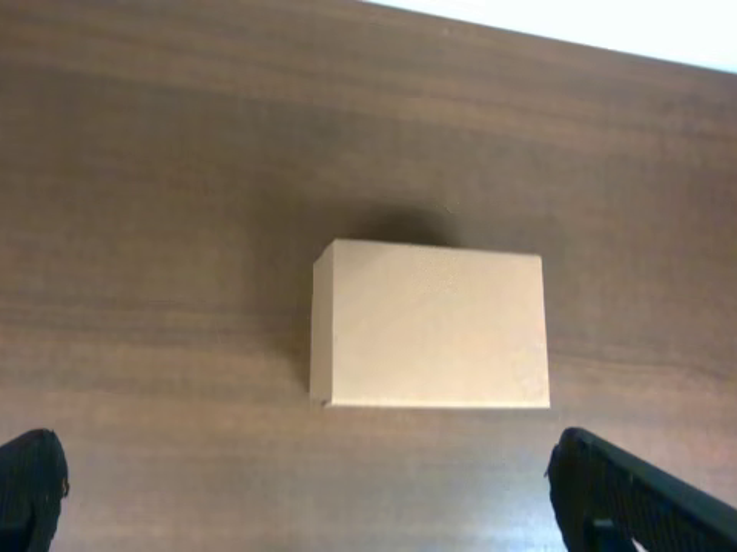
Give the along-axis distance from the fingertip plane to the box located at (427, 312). The box located at (427, 312) is 30.0 centimetres ahead.
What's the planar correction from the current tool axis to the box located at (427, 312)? You'd move 9.7 centimetres right and 14.3 centimetres down.
